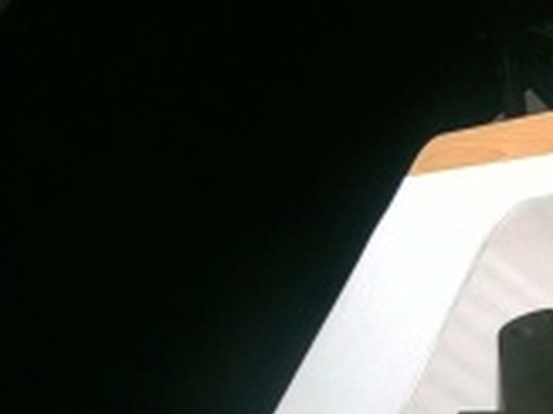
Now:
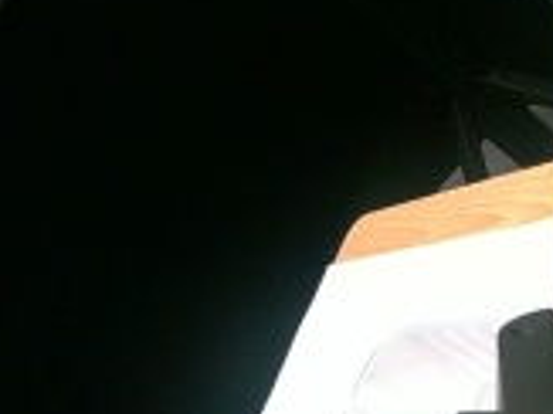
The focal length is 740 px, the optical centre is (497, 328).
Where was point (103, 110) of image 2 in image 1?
[174, 20]
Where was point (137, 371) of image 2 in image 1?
[185, 275]
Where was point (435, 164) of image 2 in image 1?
[480, 109]
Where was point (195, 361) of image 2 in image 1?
[239, 272]
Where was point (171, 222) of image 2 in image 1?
[228, 136]
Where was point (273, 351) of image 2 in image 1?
[312, 271]
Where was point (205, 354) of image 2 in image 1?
[249, 267]
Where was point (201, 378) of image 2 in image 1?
[244, 289]
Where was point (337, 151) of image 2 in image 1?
[389, 85]
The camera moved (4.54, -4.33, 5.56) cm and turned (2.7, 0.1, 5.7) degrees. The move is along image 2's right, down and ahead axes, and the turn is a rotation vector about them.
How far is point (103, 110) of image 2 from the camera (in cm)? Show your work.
Same point in image 1: (174, 20)
Lens distortion: small
Corrected for the turn = (174, 20) rotated by (-2.7, -0.1, -5.7) degrees = (151, 93)
Shift in x = 151 − 103 = 48 px
Pixels from centre = 151 − 497 = -346 px
Depth = (focal length × move right − pixels from centre × move ahead) / shift = (740 × 4.54 − (-346) × 5.56) / 48 = (3359.6 − (-1923.76)) / 48 = 5283.36 / 48 = 110.1 cm
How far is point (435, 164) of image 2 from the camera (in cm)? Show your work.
Same point in image 1: (480, 109)
Lens distortion: small
Corrected for the turn = (480, 109) rotated by (-2.7, -0.1, -5.7) degrees = (459, 149)
Shift in x = 459 − 435 = 24 px
Pixels from centre = 459 − 497 = -38 px
Depth = (focal length × move right − pixels from centre × move ahead) / shift = (740 × 4.54 − (-38) × 5.56) / 24 = (3359.6 − (-211.28)) / 24 = 3570.88 / 24 = 148.8 cm
